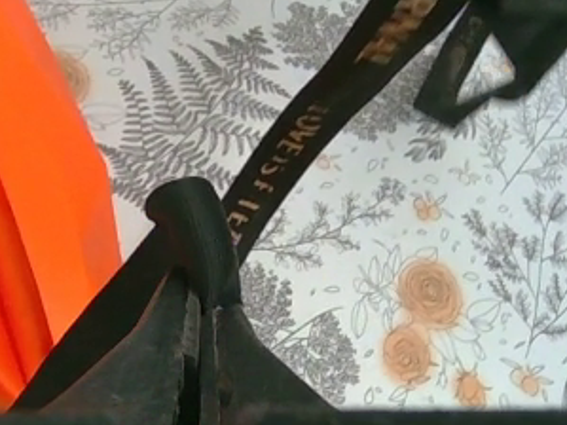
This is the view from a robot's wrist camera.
In camera coordinates, the point at x=543, y=169 has a depth of 19.6 in.
Looking at the point at x=264, y=128 and the point at x=530, y=150, the camera sits closer to the point at x=264, y=128.
By my estimate, the point at x=310, y=44 is 18.6 in from the camera.
The distance between the camera and the point at x=18, y=380 comes out to 10.6 in.
Between the point at x=21, y=29 and the point at x=342, y=6, the object deeper in the scene is the point at x=342, y=6.
